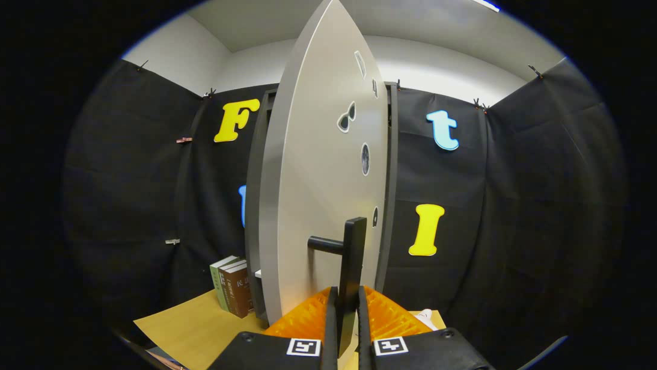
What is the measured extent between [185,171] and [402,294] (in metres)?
1.486

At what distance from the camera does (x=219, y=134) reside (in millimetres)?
946

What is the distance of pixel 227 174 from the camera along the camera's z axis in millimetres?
919

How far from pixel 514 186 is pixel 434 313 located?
0.796 metres

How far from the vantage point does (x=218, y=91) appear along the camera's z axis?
104.1 cm

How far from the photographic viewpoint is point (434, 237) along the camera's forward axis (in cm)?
86.1

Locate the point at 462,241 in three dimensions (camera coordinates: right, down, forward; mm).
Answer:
(710, 330, 830)

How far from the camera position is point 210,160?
0.945 meters

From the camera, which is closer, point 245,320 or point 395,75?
point 245,320

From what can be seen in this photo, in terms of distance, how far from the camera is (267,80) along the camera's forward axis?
3.276ft

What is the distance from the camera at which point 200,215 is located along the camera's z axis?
94.6cm

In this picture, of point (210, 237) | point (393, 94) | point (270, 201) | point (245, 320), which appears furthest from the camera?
point (210, 237)

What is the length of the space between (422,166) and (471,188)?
30.7 cm

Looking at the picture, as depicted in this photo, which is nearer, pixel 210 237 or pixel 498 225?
pixel 498 225

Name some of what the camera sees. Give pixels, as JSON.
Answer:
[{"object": "dark handle", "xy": [351, 269]}, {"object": "cabinet door", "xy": [312, 178]}, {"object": "table", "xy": [192, 332]}]

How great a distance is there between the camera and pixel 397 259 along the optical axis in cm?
88.5

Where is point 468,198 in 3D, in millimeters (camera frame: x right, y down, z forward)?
(724, 60, 837)

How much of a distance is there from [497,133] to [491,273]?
2.880 ft
